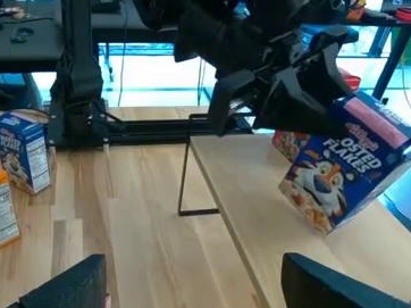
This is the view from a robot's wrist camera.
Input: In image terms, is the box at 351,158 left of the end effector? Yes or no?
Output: no
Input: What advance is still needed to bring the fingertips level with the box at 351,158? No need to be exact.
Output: Still 0.21 meters.
